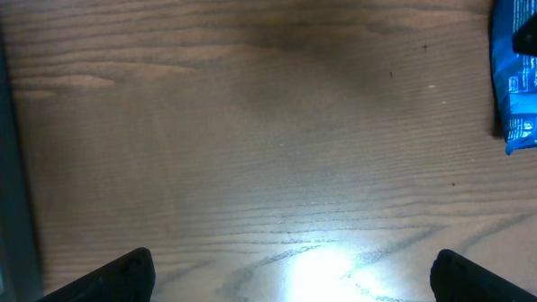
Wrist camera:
* **gripper lateral delta to the blue packet:** right: 0.198 m
* **the blue packet distance along gripper axis:** 0.170 m
